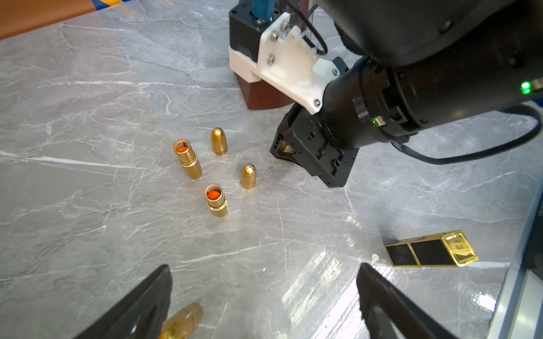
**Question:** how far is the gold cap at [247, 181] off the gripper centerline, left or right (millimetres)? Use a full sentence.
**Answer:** To line the gripper up with the gold cap at [247, 181], it needs to move 21mm to the left.

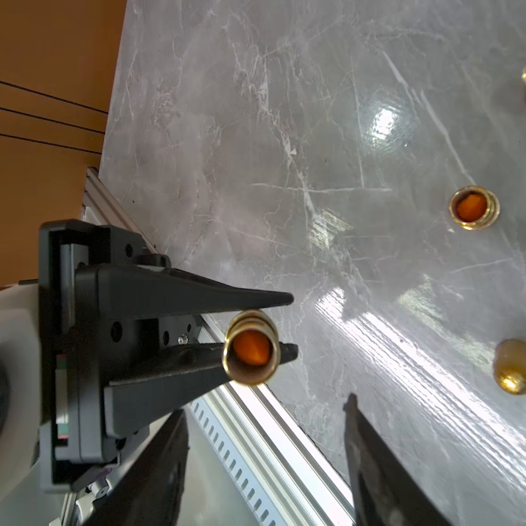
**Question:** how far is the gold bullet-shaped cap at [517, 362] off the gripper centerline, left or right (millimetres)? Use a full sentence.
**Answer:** To line the gripper up with the gold bullet-shaped cap at [517, 362], it needs to move 123mm to the right.

